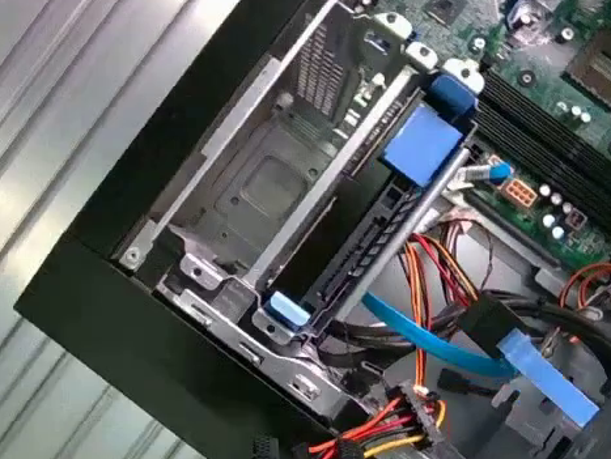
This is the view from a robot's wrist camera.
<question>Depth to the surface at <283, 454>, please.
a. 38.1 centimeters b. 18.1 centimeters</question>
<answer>b</answer>
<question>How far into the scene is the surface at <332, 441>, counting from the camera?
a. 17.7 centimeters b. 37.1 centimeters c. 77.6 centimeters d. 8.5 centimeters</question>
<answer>a</answer>
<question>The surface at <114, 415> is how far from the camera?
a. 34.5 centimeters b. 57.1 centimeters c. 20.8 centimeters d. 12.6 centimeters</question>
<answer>a</answer>
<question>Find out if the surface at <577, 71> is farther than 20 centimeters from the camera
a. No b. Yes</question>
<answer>b</answer>
